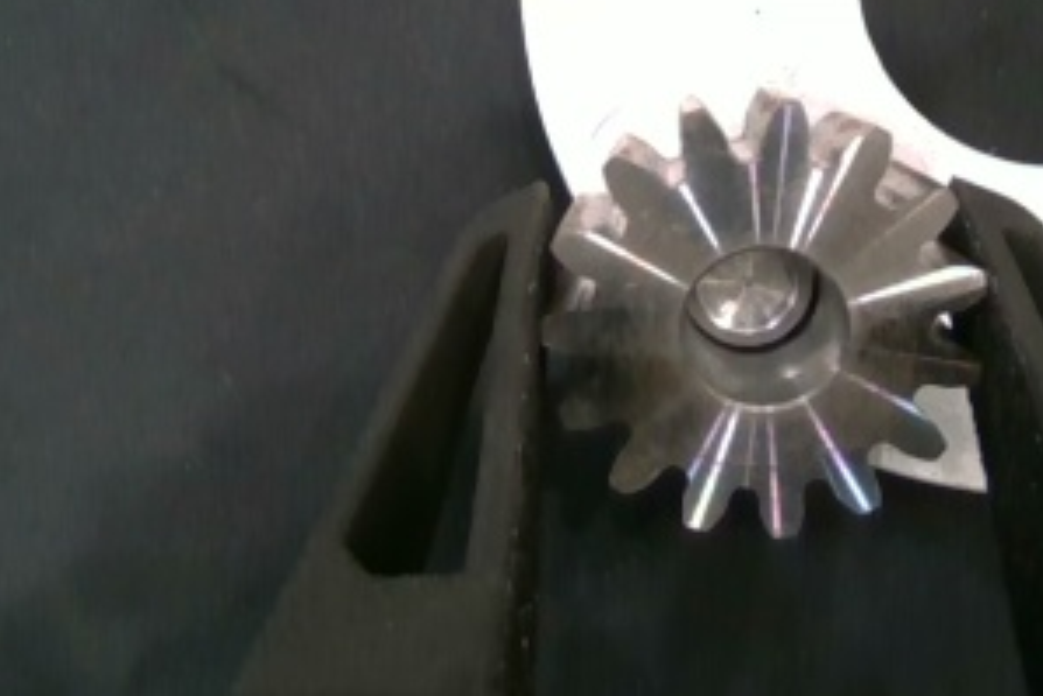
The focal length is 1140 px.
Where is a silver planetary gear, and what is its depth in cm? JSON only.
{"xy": [747, 341], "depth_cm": 10.7}
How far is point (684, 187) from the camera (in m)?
0.11
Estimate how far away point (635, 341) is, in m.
0.11
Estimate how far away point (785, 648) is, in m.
0.16
